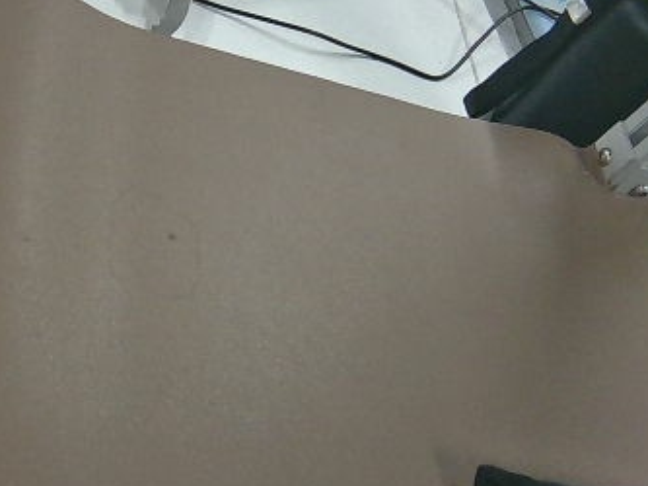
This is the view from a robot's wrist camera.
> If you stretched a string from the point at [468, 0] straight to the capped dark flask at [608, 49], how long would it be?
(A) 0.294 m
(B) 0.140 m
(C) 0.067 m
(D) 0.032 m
A
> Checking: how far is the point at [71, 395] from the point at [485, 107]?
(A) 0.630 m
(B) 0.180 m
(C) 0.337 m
C
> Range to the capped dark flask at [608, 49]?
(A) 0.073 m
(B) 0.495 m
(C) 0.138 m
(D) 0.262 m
B
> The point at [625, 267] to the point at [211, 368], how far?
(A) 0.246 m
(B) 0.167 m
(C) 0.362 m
A
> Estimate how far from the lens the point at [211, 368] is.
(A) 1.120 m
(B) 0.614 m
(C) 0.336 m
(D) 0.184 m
C
